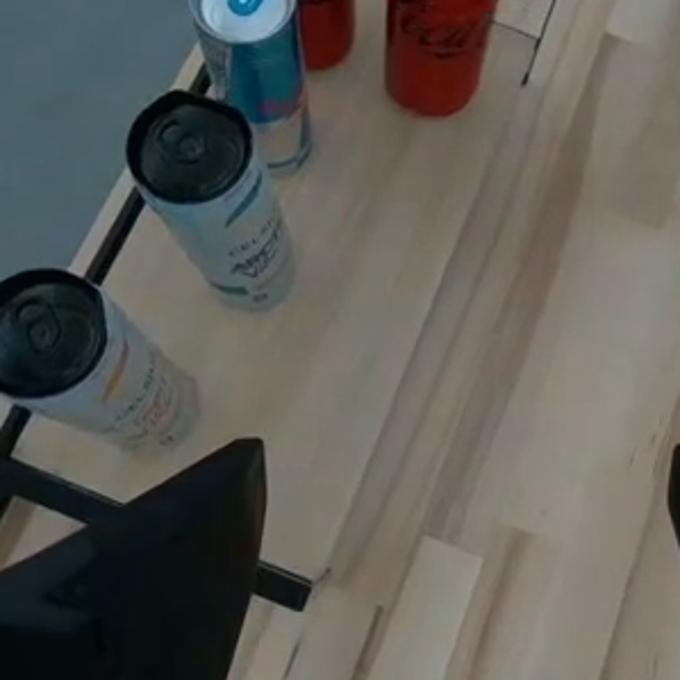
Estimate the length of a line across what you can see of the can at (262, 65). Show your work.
Physical span ≈ 4.8 cm
Opposite edges: (209, 71), (300, 61)
Span in the image = sqrt((300 - 209)^2 + (71 - 61)^2) = 92 px
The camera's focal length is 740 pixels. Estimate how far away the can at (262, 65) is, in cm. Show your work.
Distance = focal length * physical span / span in the image = 740 * 4.8 / 92 = 38.6 cm
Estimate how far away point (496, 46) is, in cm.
52.8
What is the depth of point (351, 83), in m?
0.510
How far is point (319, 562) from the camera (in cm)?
42.5
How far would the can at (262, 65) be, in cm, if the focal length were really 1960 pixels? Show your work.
Distance = focal length * physical span / span in the image = 1960 * 4.8 / 92 = 102.3 cm
